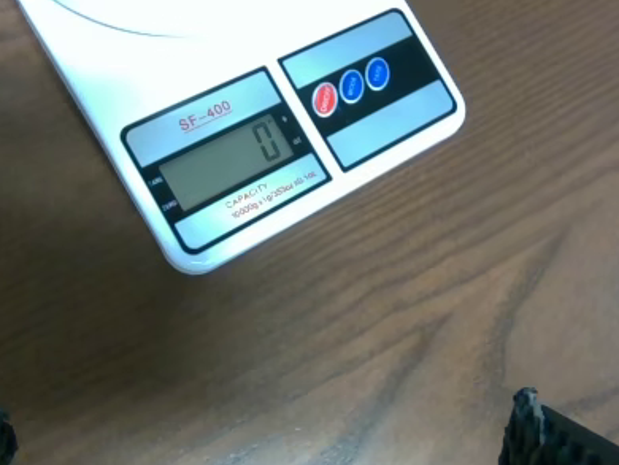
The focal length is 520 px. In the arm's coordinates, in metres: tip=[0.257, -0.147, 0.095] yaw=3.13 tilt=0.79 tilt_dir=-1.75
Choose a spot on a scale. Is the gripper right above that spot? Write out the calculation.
Scale: at (254, 75)
Going straight down, the gripper lands at: (212, 427)
Offset right in the image ≈ 0.010 m
Offset up in the image ≈ 0.136 m
Image right, in the arm's axes = (cos(yaw), sin(yaw)) = (cos(3.13), sin(3.13)) = (-1.000, 0.012)
Image up, in the arm's axes = (-sin(yaw), cos(yaw)) = (-0.012, -1.000)
Move = offset right × image right + offset up × image up = 0.010 × (-1.000, 0.012) + 0.136 × (-0.012, -1.000) = (-0.012, -0.136) m
Goal = tip + move = (0.257, -0.147) + (-0.012, -0.136) = (0.245, -0.283) m
Distance to move = √((-0.012)² + (-0.136)²) = 0.137 m
Lined up (within 0.02 m)? 0.137 ≥ 0.02, so no
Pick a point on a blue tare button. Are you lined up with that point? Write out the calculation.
Blue tare button: at (378, 69)
Going straight down, the gripper lands at: (212, 427)
Offset right in the image ≈ 0.065 m
Offset up in the image ≈ 0.148 m
Image right, in the arm's axes = (cos(yaw), sin(yaw)) = (cos(3.13), sin(3.13)) = (-1.000, 0.012)
Image up, in the arm's axes = (-sin(yaw), cos(yaw)) = (-0.012, -1.000)
Move = offset right × image right + offset up × image up = 0.065 × (-1.000, 0.012) + 0.148 × (-0.012, -1.000) = (-0.067, -0.147) m
Goal = tip + move = (0.257, -0.147) + (-0.067, -0.147) = (0.190, -0.294) m
Distance to move = √((-0.067)² + (-0.147)²) = 0.162 m
Lined up (within 0.02 m)? 0.162 ≥ 0.02, so no
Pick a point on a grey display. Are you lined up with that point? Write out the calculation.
Grey display: at (251, 148)
Going straight down, the gripper lands at: (212, 427)
Offset right in the image ≈ 0.010 m
Offset up in the image ≈ 0.105 m
Image right, in the arm's axes = (cos(yaw), sin(yaw)) = (cos(3.13), sin(3.13)) = (-1.000, 0.012)
Image up, in the arm's axes = (-sin(yaw), cos(yaw)) = (-0.012, -1.000)
Move = offset right × image right + offset up × image up = 0.010 × (-1.000, 0.012) + 0.105 × (-0.012, -1.000) = (-0.011, -0.105) m
Goal = tip + move = (0.257, -0.147) + (-0.011, -0.105) = (0.246, -0.252) m
Distance to move = √((-0.011)² + (-0.105)²) = 0.106 m
Lined up (within 0.02 m)? 0.106 ≥ 0.02, so no
